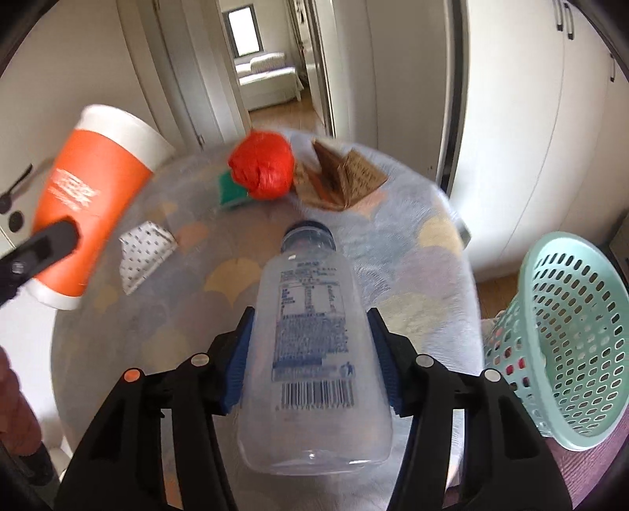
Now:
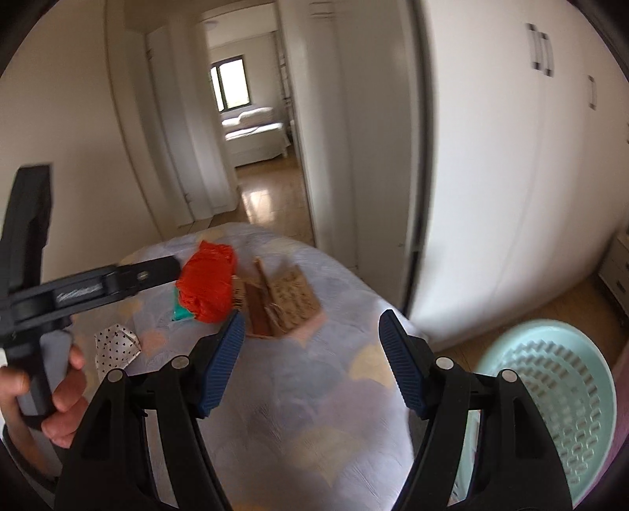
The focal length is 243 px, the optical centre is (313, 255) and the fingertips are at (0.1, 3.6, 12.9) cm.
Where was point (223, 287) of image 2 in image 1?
[285, 156]
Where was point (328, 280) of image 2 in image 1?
[383, 165]
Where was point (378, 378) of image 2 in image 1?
[447, 246]
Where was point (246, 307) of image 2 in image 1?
[307, 180]
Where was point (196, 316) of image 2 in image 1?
[252, 192]
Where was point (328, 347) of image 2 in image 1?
[393, 218]
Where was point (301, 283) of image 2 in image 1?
[360, 163]
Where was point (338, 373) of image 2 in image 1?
[408, 241]
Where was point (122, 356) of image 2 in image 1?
[154, 257]
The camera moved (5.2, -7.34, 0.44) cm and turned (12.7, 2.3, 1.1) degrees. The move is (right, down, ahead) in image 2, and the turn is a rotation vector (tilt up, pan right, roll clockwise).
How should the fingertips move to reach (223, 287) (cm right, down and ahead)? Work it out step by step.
Same point in image 1: (285, 156)
Lens distortion: too large to triangulate
Depth by eye ≈ 21.8 cm
Right of the camera ≈ -8.5 cm
Down from the camera ≈ 3.0 cm
Offset = (right, down, depth) − fingertips = (-8.5, 3.0, 21.8) − (0.1, 3.6, 12.9) = (-8.6, -0.6, 8.9) cm
Would the fingertips close on that exact spot? no
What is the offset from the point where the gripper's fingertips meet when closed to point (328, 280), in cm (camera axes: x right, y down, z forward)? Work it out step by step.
Same point in image 1: (383, 165)
Lens distortion: too large to triangulate
Depth by eye ≈ 27.9 cm
Right of the camera = (x − centre x) × depth / focal length = (328 − 313) × 27.9 / 243 = 1.7 cm
Down from the camera = (y − centre y) × depth / focal length = (280 − 255) × 27.9 / 243 = 2.9 cm
Offset = (right, down, depth) − fingertips = (1.7, 2.9, 27.9) − (0.1, 3.6, 12.9) = (1.6, -0.7, 15.0) cm
Would the fingertips close on that exact spot? no
